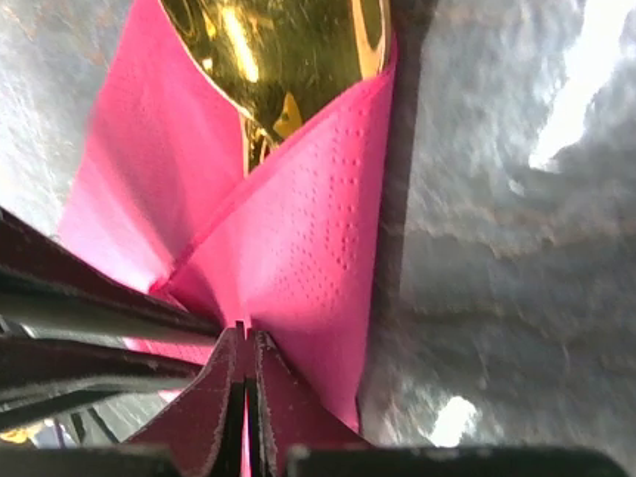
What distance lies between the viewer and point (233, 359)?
0.382 ft

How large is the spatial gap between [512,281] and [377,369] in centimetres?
4.6

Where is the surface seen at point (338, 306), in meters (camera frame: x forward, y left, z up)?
(0.115, -0.004, -0.013)

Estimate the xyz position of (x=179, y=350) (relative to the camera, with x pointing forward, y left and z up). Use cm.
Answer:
(19.3, 4.7, -3.8)

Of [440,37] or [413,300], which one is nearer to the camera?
[440,37]

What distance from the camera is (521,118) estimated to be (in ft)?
0.266

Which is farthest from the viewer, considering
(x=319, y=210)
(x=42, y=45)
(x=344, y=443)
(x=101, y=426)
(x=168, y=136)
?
(x=101, y=426)

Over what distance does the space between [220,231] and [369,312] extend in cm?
4.0

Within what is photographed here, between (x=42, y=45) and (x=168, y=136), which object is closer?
(x=168, y=136)

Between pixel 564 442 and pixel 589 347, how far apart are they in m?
0.021

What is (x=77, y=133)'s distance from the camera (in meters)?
0.200

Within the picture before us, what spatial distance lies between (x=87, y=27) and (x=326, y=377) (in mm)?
118

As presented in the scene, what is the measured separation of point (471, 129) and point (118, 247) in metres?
0.153

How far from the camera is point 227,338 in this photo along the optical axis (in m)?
0.132

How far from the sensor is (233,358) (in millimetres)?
118

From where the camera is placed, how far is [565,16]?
72 millimetres

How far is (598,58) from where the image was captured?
71 millimetres

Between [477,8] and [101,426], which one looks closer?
[477,8]

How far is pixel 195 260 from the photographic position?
151 mm

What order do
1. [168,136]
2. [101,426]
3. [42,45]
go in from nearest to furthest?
[168,136], [42,45], [101,426]

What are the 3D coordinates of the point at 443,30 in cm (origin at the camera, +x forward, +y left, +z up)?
(8.4, -1.7, 2.9)

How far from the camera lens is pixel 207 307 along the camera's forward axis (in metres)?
0.161

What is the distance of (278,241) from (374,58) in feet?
0.142
